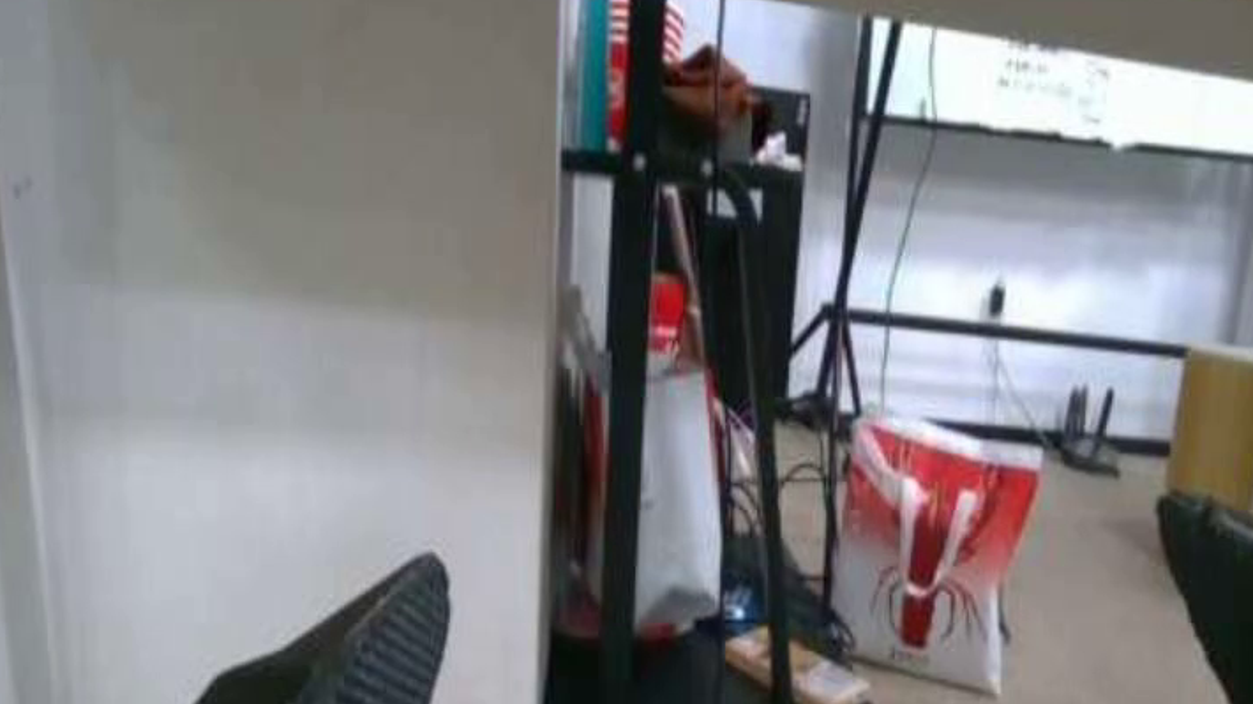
Q1. Looking at the picture, what's the actual width of the small red-and-white bag? A rough figure will do. Answer in a sentence.
A1. The span of the small red-and-white bag from edge to edge is 27 centimeters.

Q2. Which is closer to where the photo was taken from, the small red-and-white bag or the black cart? Answer in a sentence.
A2. Of the small red-and-white bag and the black cart, the lower depth value goes to the black cart.

